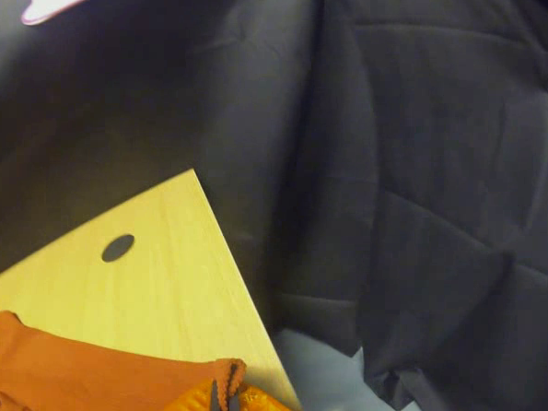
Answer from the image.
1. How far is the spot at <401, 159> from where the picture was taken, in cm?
46.3 cm.
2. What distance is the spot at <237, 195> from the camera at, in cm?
55.2 cm.
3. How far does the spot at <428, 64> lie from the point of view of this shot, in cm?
34.2 cm.
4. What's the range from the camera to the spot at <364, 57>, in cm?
42.7 cm.
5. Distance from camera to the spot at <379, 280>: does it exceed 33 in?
No.
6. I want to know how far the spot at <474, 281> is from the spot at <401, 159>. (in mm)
252 mm.
